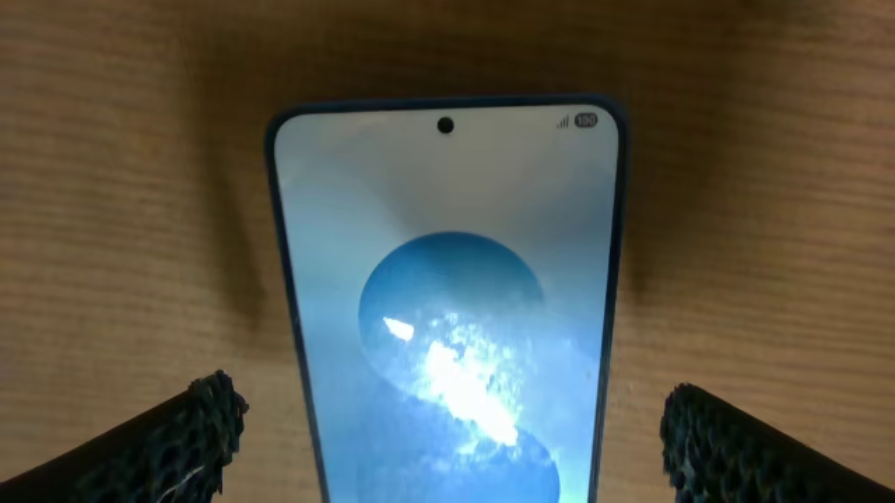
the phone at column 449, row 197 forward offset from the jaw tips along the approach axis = 19 mm
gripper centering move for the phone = 1 mm right, 41 mm up
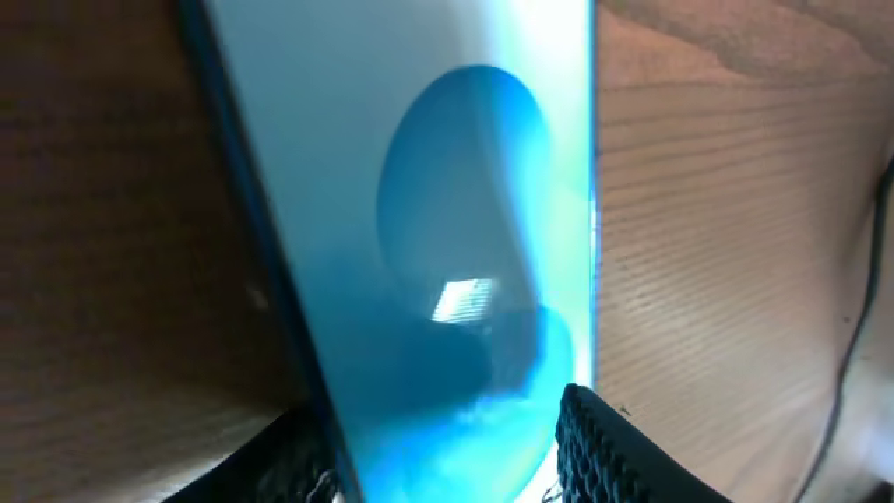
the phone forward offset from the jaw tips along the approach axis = 7 mm
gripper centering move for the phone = 6 mm left, 61 mm up
